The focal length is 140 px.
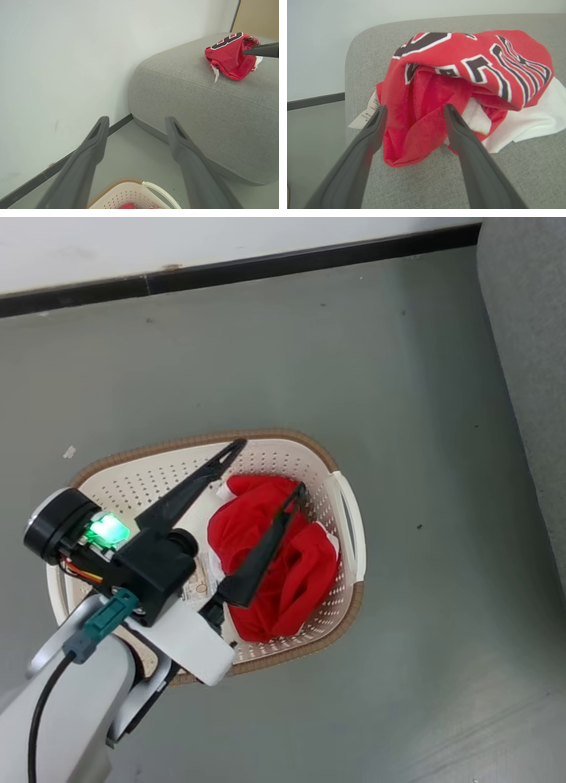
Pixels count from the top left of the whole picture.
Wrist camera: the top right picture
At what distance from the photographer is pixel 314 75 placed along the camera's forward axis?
0.481 metres

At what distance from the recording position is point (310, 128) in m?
0.445

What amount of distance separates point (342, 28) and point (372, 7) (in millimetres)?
105

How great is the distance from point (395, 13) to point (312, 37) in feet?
0.822

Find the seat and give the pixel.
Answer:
(512, 180)

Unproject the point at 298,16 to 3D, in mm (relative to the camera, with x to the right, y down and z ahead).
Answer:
(-324, -226, 314)

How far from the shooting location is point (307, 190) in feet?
1.170

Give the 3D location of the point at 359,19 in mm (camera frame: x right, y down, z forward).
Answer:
(-183, -234, 370)

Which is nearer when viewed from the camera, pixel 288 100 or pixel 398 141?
pixel 398 141

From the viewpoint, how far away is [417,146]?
128mm

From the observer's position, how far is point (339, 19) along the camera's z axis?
35.3 centimetres

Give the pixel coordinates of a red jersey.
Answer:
(454, 72)

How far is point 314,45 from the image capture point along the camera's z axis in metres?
0.389

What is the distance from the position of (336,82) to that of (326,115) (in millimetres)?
141

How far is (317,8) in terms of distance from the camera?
31.6 cm

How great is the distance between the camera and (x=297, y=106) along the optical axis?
48.2 cm

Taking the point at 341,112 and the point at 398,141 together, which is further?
the point at 341,112

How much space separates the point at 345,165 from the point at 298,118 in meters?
0.578

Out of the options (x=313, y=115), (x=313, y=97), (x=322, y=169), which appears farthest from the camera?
(x=313, y=97)
